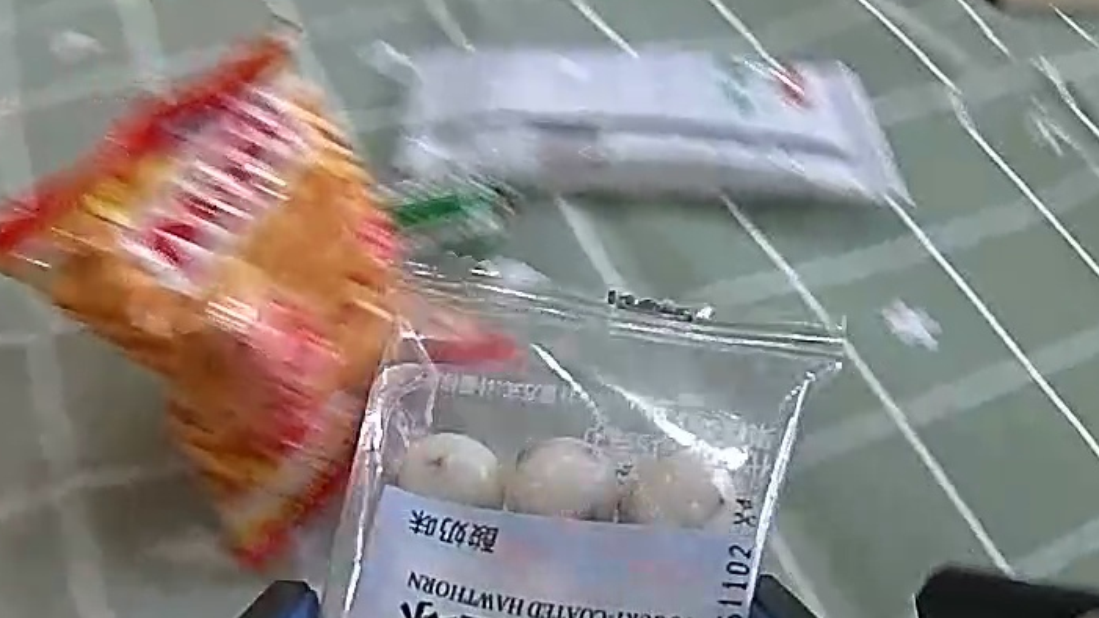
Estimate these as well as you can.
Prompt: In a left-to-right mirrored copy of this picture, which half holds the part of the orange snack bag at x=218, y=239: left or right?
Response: Right.

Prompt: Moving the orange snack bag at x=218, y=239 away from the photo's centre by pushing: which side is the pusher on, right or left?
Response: Right.

